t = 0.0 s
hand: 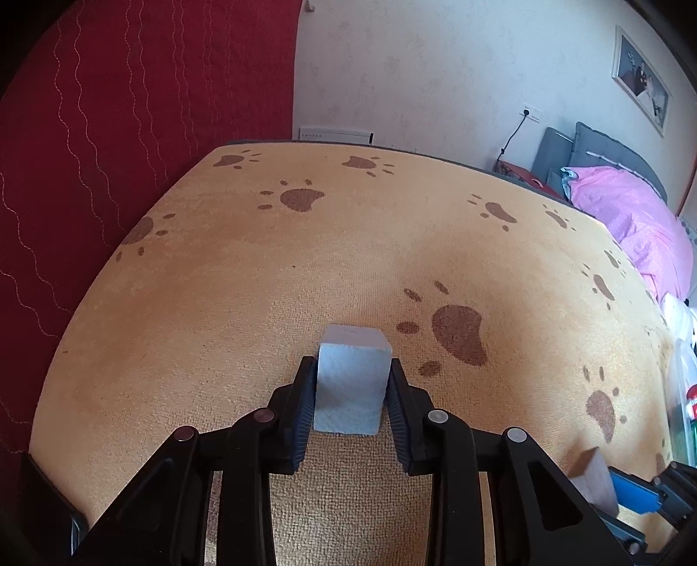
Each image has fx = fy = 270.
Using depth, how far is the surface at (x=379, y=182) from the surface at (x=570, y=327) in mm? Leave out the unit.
234
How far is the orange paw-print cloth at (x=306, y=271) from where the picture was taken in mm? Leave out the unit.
170
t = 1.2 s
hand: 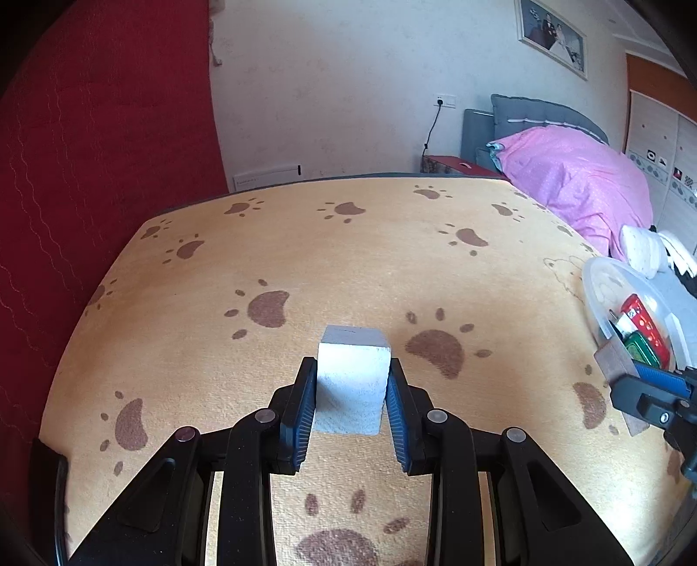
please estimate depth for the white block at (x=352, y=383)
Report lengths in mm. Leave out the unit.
107
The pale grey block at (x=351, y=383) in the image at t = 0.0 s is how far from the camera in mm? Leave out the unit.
106
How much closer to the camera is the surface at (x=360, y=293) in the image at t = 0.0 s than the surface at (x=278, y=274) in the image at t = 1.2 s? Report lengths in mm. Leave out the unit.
91
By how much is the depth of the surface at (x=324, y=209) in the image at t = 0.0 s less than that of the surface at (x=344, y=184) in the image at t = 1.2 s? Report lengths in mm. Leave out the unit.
203
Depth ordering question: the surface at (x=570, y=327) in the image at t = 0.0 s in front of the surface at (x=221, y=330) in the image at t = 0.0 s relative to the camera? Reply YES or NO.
NO
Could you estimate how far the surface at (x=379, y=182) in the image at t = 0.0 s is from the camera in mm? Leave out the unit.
267
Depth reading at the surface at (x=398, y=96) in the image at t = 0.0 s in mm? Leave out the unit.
1116
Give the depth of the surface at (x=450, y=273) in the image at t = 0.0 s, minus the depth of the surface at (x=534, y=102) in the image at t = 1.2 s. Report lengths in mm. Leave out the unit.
-956
